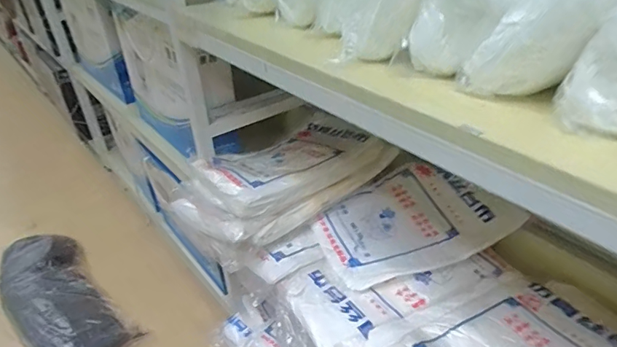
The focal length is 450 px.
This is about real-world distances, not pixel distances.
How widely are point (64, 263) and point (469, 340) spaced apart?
1.281 metres

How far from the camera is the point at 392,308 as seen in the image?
623 millimetres

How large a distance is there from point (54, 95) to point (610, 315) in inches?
109.29

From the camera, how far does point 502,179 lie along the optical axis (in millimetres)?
327

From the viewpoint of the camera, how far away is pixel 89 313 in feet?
3.969

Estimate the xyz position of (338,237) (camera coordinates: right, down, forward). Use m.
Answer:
(0.051, 0.106, 0.741)

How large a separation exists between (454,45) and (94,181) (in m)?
1.779

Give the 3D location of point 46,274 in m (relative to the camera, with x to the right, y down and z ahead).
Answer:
(-0.763, 0.298, 1.351)

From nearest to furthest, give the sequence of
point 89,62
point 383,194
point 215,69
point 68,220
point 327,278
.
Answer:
1. point 327,278
2. point 383,194
3. point 215,69
4. point 89,62
5. point 68,220

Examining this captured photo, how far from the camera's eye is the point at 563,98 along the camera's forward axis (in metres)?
0.346

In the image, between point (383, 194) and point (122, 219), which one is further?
point (122, 219)

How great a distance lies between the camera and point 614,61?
0.305 metres

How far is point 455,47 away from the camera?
1.344 feet

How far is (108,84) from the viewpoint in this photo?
4.780 feet

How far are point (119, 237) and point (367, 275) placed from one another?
1.239 meters

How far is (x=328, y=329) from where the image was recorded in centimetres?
60.5

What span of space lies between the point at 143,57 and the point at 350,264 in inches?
28.03

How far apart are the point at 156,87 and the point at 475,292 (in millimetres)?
836

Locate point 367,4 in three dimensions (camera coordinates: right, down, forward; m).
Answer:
(0.060, -0.168, 0.459)

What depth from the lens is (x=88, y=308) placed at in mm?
1221

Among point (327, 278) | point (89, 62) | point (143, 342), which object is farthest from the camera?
point (89, 62)

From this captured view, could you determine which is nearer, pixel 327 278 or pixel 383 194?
pixel 327 278
